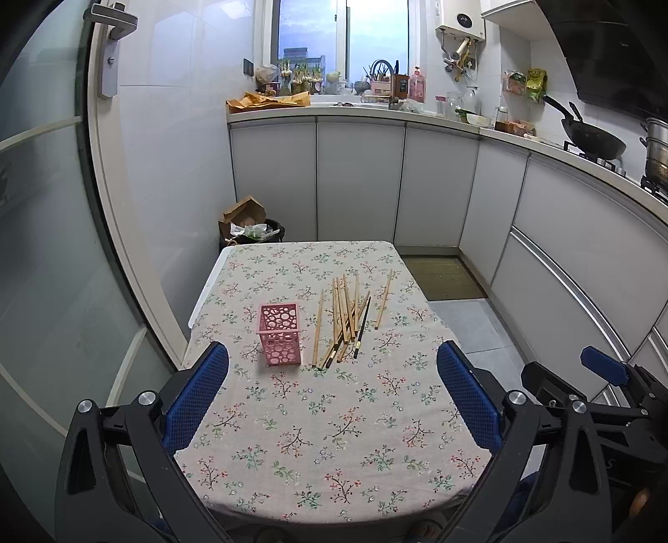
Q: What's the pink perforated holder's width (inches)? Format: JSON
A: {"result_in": 2.8}
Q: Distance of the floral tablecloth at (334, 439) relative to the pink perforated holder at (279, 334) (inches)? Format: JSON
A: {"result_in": 8.0}
